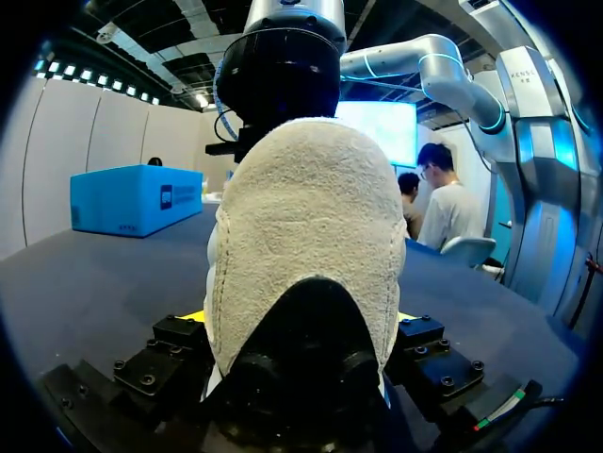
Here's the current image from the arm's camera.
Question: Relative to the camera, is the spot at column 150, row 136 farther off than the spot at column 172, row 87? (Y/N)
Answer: N

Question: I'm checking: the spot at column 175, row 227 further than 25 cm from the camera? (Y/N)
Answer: Y

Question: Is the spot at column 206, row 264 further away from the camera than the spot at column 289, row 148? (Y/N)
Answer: Y

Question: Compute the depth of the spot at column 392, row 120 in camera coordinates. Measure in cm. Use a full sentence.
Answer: From the lens, the spot at column 392, row 120 is about 150 cm away.

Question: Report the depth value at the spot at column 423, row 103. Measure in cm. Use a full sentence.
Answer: The scene depth at the spot at column 423, row 103 is 279 cm.

